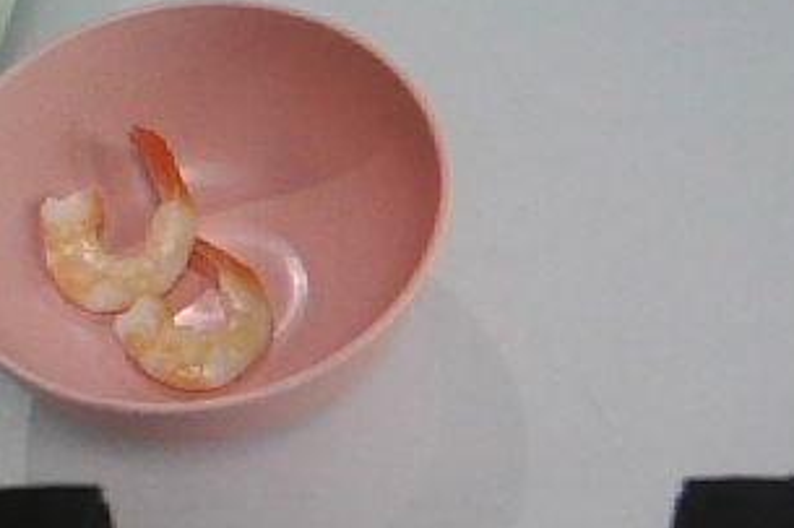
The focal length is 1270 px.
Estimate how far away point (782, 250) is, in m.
0.386
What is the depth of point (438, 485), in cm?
34.5
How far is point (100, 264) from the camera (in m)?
0.365
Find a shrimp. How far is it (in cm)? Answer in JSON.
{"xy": [191, 357], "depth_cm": 35.5}
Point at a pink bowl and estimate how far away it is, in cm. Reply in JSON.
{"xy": [305, 141], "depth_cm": 38.5}
